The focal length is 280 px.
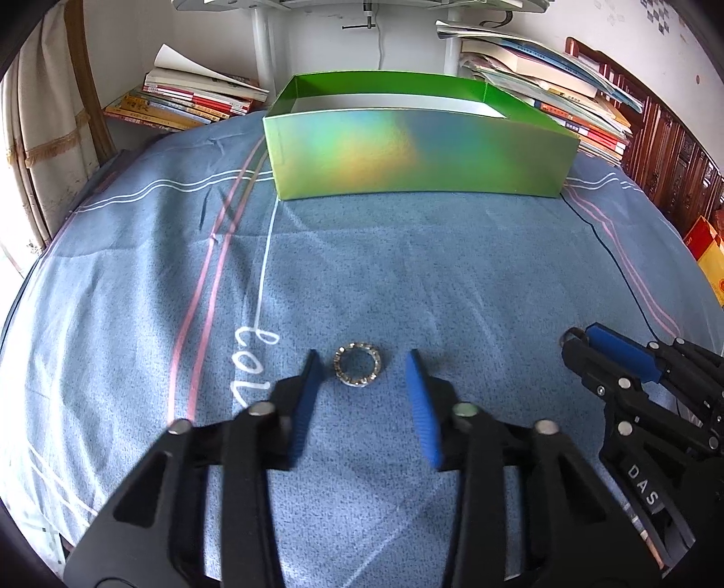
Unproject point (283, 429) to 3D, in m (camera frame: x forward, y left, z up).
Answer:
(0.069, 0.022, -0.040)

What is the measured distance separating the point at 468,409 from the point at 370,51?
23.80 inches

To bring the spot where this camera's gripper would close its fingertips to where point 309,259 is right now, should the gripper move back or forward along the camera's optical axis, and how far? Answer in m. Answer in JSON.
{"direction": "forward", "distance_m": 0.042}

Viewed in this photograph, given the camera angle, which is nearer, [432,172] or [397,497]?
[397,497]

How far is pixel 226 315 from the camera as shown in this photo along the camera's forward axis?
0.478 ft

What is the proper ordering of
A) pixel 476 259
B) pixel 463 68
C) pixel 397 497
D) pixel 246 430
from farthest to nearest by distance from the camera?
1. pixel 463 68
2. pixel 476 259
3. pixel 397 497
4. pixel 246 430

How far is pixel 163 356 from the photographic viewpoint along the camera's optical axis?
12.6 cm

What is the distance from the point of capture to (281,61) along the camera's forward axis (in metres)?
0.404

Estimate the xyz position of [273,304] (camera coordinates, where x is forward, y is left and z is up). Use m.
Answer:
(0.151, 0.050, -0.010)

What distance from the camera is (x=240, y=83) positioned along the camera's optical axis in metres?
0.332

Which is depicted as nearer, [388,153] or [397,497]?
[397,497]

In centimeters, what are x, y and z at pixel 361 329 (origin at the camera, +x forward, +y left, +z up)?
(14.2, 0.0, -2.2)

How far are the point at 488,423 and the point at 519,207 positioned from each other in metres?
0.209

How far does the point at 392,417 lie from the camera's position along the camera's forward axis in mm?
113

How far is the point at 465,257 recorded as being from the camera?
0.174m

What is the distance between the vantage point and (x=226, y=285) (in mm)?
159

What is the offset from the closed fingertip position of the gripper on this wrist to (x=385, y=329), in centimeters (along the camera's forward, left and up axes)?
(1.2, -1.2, 1.3)

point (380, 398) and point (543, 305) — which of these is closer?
point (380, 398)

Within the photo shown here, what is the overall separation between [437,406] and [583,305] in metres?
0.147

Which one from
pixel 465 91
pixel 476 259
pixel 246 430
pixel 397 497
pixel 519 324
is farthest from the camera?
pixel 465 91

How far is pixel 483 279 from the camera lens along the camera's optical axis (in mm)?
162

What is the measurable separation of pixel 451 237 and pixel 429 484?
0.153 m

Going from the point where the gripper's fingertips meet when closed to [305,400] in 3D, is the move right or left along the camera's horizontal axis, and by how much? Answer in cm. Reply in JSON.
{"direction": "left", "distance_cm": 1.9}

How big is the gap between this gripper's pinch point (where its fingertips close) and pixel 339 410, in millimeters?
27

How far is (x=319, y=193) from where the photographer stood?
0.687 ft

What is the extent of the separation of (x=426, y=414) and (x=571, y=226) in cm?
23.2

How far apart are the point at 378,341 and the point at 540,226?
17.4 centimetres
